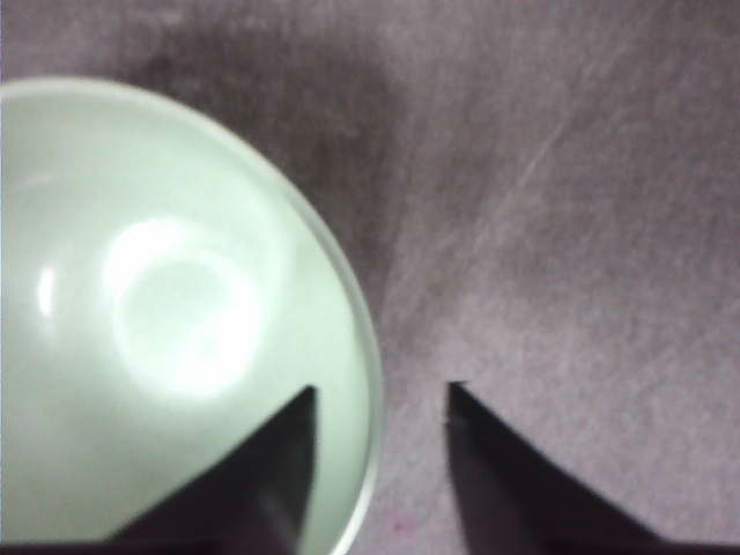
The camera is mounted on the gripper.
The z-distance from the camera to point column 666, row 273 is 15.3cm.
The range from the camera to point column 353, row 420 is 12.6cm.
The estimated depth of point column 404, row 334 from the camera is 16.4cm.
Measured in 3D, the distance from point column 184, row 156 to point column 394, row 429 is 10.4cm.
